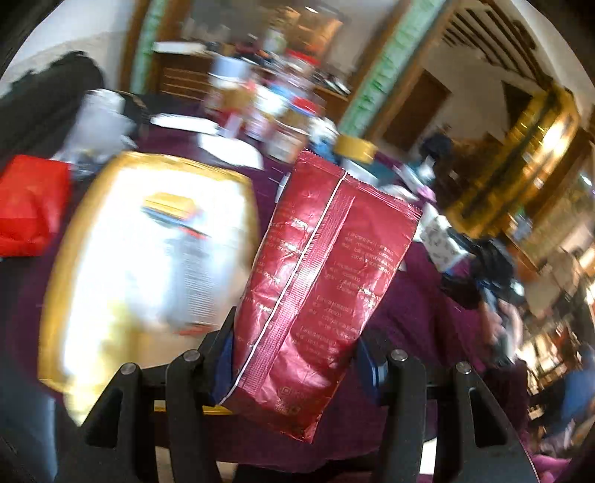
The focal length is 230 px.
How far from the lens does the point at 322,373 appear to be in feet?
0.301

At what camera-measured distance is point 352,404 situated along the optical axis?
0.199m

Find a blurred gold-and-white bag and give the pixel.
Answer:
[148, 268]

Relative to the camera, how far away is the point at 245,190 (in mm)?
295

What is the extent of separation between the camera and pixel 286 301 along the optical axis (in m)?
0.095

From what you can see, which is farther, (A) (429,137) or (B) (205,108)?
(A) (429,137)

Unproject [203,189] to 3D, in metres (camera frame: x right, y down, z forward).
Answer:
(-0.114, -0.076, 0.263)

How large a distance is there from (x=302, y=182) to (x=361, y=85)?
136.3 centimetres

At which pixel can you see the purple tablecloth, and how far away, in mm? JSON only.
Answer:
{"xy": [416, 305], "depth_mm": 343}

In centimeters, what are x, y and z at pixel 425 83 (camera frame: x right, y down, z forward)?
(260.6, -334.8, 310.7)

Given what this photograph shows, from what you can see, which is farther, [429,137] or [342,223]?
[429,137]

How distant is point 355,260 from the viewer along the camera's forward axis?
96 millimetres

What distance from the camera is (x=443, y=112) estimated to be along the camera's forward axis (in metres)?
3.437

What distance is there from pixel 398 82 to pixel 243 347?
1581mm

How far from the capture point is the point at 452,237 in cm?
28.6

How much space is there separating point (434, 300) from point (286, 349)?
392 mm

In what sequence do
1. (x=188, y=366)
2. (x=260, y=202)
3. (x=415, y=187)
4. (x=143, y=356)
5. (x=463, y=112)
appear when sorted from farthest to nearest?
1. (x=463, y=112)
2. (x=415, y=187)
3. (x=260, y=202)
4. (x=143, y=356)
5. (x=188, y=366)

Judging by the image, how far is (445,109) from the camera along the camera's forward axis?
3.373 metres

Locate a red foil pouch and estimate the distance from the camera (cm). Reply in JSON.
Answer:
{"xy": [319, 297], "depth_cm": 9.5}

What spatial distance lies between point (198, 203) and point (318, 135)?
1.522 ft
